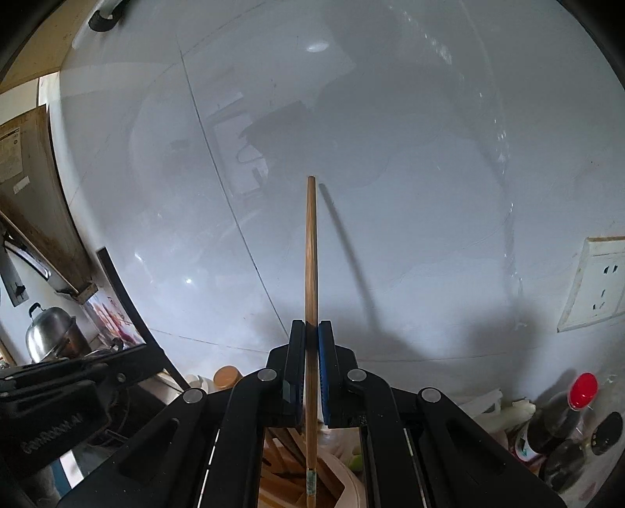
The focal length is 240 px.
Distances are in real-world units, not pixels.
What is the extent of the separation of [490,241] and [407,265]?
0.059 meters

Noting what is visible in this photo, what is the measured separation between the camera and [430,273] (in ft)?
0.478

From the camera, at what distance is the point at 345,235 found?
151 millimetres

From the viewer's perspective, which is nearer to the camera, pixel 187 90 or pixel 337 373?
pixel 337 373

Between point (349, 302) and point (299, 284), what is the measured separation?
4.1cm

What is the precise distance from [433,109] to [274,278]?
0.163 metres

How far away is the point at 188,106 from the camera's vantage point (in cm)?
13.0

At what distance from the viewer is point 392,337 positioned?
186 millimetres

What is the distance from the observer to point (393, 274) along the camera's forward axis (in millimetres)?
155

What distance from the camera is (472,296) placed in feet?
0.468

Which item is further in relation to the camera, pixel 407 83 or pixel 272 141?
pixel 272 141

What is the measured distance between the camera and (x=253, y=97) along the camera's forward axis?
11.8 cm

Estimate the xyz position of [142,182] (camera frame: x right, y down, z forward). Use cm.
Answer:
(-16.8, -8.4, 18.4)

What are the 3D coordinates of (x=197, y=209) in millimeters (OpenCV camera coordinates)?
(-95, -48, 180)

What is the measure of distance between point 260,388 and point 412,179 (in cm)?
12.5

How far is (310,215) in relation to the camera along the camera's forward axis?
0.135 meters

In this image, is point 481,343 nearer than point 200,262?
Yes

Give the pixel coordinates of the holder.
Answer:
(344, 485)

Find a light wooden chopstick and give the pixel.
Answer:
(311, 250)
